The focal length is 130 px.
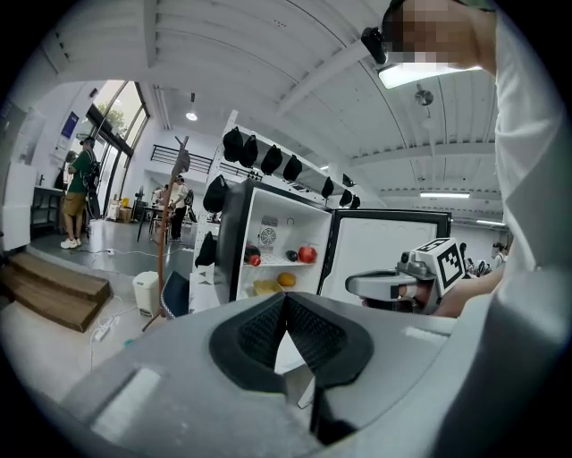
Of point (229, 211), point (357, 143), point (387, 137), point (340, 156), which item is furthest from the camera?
point (340, 156)

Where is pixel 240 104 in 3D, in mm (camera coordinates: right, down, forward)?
(-650, -1793, 1513)

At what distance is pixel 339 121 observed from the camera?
1.78 metres

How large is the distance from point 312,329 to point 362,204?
6.08 metres

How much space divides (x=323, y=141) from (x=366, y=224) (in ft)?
8.30

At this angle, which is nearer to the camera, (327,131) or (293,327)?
(293,327)

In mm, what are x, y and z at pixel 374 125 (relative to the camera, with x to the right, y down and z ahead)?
(1420, -1625, 1630)

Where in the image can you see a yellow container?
[265, 287]

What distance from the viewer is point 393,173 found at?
2718 millimetres

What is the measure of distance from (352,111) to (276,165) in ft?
5.37

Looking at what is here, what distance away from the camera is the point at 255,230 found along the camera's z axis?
61.2 centimetres

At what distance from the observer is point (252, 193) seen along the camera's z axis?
0.38 meters

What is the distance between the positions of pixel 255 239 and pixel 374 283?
526mm

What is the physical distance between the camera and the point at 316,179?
5.798 ft

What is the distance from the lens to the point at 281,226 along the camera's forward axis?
697 millimetres

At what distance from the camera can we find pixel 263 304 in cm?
7.9

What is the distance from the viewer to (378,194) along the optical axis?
4030mm

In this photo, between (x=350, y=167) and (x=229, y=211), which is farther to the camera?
(x=350, y=167)
